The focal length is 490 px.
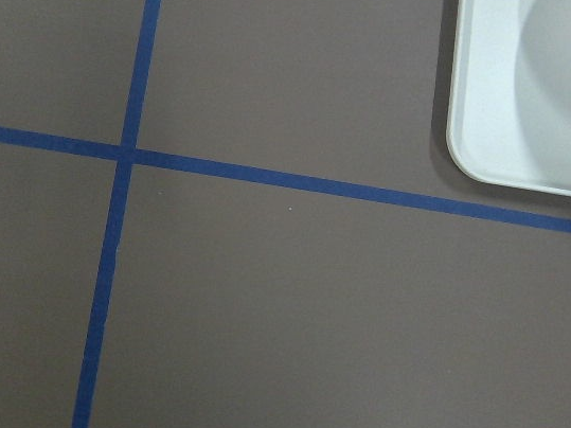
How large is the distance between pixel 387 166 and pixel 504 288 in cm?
12.1

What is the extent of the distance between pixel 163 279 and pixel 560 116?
31.1cm

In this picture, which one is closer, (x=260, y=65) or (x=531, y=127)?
(x=260, y=65)

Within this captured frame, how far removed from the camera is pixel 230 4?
342mm

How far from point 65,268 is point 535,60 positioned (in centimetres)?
36.3

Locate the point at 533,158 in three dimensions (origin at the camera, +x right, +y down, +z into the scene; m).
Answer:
(0.181, -0.041, 0.360)

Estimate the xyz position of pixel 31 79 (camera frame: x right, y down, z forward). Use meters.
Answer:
(-0.164, -0.087, 0.318)

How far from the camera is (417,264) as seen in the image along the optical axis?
1.127 ft

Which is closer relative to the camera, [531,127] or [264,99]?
[264,99]

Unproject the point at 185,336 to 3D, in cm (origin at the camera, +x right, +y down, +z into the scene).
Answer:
(-6.4, 7.9, 31.7)

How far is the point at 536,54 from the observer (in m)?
0.370

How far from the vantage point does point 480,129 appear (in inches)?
14.03

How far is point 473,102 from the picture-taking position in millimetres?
358

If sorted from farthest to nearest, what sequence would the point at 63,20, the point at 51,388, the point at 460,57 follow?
the point at 460,57 > the point at 63,20 > the point at 51,388

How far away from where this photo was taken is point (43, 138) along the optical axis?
0.316m

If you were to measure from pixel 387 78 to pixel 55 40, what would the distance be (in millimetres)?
226

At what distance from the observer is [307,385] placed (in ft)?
1.065

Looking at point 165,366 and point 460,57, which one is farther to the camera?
point 460,57

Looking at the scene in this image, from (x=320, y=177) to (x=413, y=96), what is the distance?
9.1cm

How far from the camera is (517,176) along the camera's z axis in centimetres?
35.6

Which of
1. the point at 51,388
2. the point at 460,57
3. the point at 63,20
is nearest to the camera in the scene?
the point at 51,388

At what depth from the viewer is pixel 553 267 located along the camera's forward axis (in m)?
0.358

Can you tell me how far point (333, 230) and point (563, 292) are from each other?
176 mm
